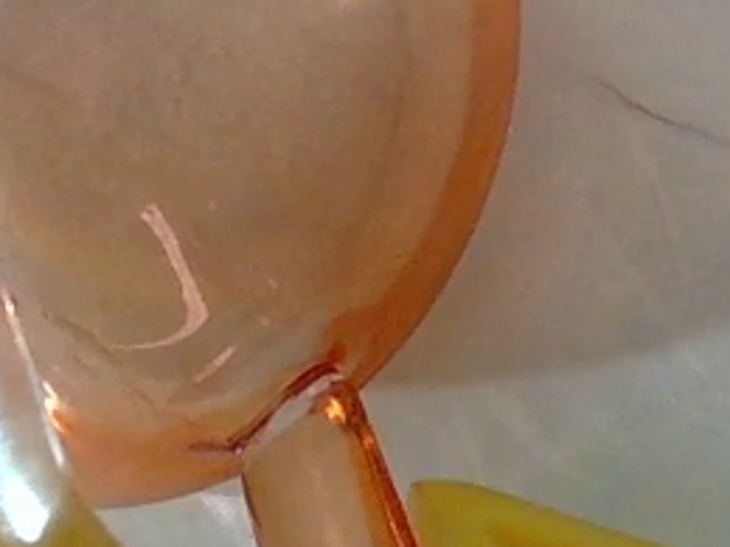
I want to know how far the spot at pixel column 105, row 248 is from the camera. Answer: Roughly 12.7 cm
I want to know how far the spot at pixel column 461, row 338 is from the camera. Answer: Roughly 12.3 cm
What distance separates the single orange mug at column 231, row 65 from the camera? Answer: Roughly 13.0 cm
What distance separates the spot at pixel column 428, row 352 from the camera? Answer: Roughly 12.4 cm
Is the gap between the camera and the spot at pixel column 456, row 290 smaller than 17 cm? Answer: Yes
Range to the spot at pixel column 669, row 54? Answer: Roughly 11.8 cm
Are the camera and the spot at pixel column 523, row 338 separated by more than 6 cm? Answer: Yes
